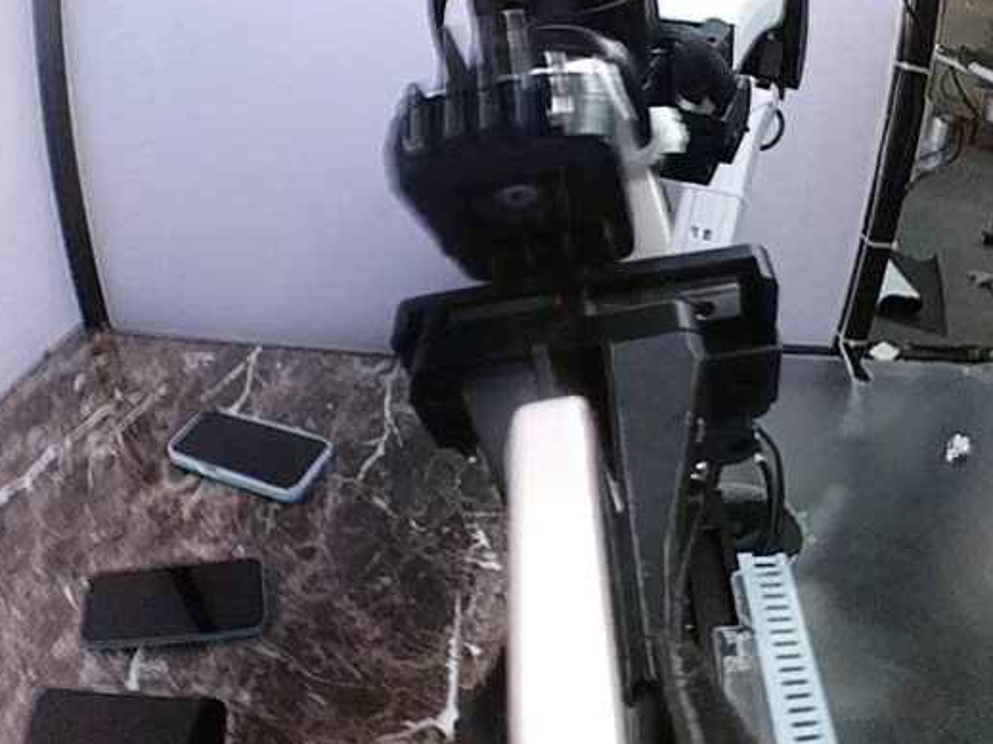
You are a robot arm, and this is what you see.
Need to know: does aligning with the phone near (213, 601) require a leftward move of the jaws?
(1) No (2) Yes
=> (2)
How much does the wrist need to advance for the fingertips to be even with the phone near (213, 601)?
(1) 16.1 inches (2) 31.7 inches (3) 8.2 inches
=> (3)
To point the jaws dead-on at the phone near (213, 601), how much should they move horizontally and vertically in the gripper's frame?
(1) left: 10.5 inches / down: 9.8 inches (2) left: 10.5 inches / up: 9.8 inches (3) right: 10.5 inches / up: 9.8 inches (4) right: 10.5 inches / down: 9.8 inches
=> (1)
